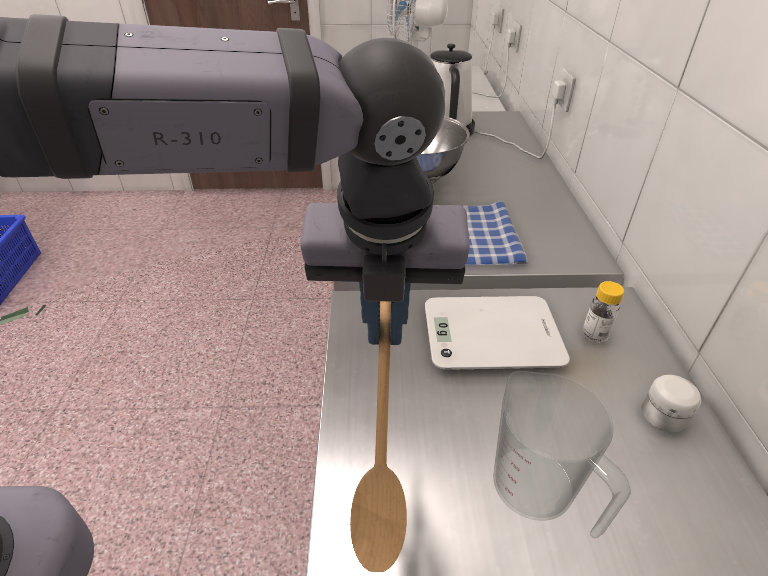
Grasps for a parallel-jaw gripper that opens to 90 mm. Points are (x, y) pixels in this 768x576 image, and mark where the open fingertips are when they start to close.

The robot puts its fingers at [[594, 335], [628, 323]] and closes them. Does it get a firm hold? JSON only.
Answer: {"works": false, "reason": "misses"}

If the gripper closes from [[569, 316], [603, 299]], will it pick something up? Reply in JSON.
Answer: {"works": false, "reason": "finger_hits_object"}

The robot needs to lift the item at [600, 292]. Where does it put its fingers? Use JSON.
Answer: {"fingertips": [[586, 297], [625, 310]]}

